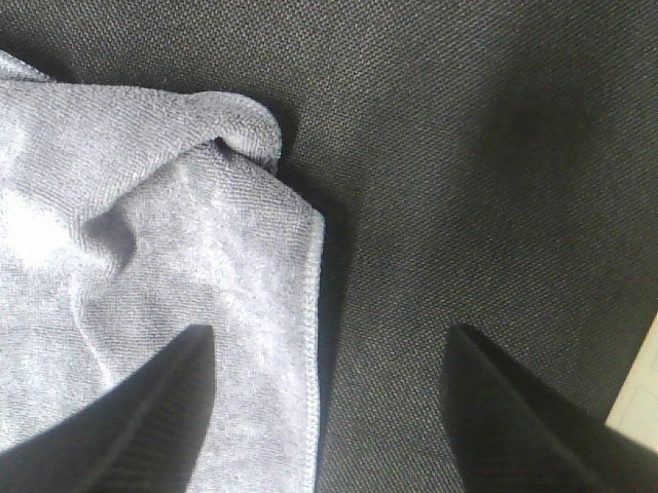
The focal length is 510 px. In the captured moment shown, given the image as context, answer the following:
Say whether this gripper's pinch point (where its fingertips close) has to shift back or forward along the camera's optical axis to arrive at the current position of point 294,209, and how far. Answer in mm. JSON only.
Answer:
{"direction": "forward", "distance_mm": 68}

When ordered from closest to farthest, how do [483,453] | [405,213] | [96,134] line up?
[483,453] → [96,134] → [405,213]

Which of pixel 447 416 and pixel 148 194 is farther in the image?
pixel 148 194

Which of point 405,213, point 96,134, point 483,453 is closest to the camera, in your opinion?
point 483,453

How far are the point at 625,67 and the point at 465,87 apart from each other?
0.203ft

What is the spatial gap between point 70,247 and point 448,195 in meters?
0.147

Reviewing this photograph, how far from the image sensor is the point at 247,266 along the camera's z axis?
0.652 ft

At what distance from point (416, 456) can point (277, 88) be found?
167 mm

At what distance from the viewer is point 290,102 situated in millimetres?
203

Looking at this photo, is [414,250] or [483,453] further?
[414,250]

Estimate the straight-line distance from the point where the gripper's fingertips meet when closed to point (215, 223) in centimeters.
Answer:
9.6

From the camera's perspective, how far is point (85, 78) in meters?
0.202

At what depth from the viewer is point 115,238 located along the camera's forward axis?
20.1 cm

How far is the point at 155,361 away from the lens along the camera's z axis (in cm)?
9.6

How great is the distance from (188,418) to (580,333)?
178 mm

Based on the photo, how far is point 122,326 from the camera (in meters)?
0.215

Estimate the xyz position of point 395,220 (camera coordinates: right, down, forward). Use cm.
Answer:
(2.7, -0.3, 21.1)

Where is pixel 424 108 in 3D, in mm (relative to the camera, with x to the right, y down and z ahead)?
(37, -48, 204)

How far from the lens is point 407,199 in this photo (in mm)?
209

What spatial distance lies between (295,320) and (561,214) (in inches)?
4.55

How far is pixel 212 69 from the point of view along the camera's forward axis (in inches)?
7.94

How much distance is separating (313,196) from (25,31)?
127 millimetres

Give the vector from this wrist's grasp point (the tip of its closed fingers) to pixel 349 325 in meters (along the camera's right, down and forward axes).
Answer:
(0.008, 0.010, 0.097)

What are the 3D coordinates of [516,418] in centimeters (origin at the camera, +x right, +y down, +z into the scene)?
(2.9, 3.0, 8.2)

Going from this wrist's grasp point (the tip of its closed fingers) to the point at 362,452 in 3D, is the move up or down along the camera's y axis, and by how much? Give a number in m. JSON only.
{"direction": "down", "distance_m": 0.067}

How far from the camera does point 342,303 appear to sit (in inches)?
8.52

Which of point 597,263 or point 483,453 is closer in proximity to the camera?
point 483,453
